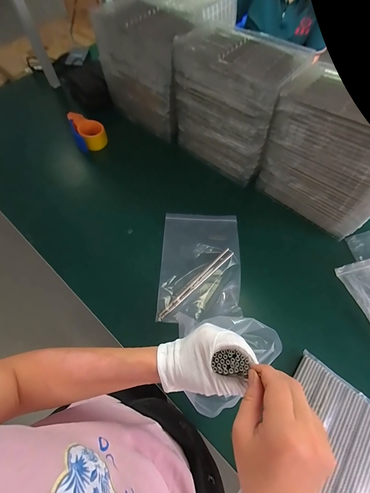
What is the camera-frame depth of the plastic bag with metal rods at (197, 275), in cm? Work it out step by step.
Edge pixels: (197, 215), (197, 321)
Real size across the line of sight ≈ 27.6 cm
Size in pixels = 321 - 215 = 106 px
Focal length ≈ 240 px
Distance from the camera = focal length · real size / size in pixels = 240 · 27.6 / 106 = 62.5 cm
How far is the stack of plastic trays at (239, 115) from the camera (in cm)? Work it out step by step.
Edge pixels: (244, 31), (244, 185)
Real size across the line of sight ≈ 42.9 cm
Size in pixels = 185 - 31 = 154 px
Distance from the camera = focal length · real size / size in pixels = 240 · 42.9 / 154 = 66.9 cm
